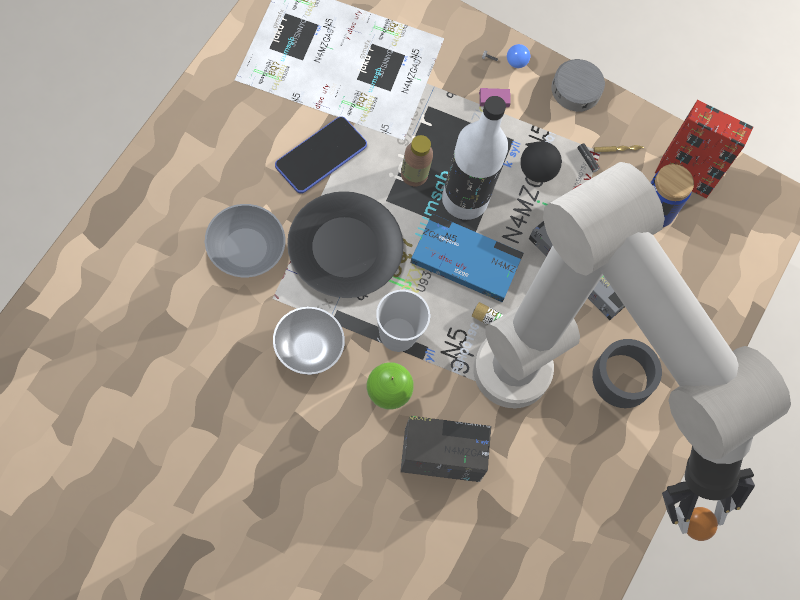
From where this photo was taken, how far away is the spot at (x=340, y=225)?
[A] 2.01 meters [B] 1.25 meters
[A]
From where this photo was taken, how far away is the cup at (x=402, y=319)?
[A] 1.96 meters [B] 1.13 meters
[A]
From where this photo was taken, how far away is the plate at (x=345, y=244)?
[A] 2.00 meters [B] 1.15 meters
[A]
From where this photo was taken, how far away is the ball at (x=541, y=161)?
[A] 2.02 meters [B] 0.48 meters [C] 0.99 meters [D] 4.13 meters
[A]
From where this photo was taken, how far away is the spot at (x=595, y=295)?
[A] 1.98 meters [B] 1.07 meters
[A]
